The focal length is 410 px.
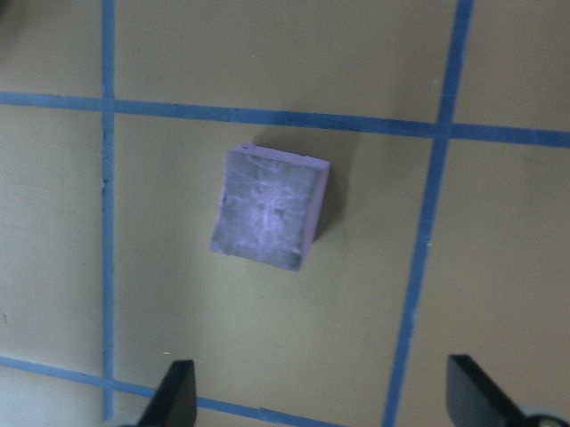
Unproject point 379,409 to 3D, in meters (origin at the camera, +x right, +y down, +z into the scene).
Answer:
(0.070, 0.151, 0.315)

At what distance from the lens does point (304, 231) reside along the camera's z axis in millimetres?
235

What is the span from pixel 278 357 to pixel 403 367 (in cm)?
9.4

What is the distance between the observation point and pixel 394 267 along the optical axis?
289 mm

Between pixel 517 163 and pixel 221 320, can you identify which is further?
pixel 221 320

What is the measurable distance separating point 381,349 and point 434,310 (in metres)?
0.048

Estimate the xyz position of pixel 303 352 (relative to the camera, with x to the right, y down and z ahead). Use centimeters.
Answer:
(1.1, 10.8, 31.7)

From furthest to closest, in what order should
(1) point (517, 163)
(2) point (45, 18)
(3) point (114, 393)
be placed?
1. (3) point (114, 393)
2. (2) point (45, 18)
3. (1) point (517, 163)

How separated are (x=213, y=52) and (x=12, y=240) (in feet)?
0.763

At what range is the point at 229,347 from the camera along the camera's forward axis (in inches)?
12.89

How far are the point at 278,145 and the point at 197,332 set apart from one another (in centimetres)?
16.3

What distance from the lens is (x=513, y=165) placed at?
261 mm

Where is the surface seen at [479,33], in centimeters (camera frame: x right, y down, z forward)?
(11.6, -10.9, 24.9)

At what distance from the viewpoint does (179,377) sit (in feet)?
0.428

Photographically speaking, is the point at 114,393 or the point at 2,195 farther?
the point at 114,393

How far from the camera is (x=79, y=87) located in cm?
30.3

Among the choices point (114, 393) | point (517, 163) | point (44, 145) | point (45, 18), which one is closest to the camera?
point (517, 163)

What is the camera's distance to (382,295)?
295 mm

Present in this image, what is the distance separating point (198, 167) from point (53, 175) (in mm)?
121

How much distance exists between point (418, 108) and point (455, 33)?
0.048 m

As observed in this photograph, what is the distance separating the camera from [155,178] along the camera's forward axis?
0.308 m

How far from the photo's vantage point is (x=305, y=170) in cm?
22.9

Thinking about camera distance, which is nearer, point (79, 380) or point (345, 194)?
point (345, 194)
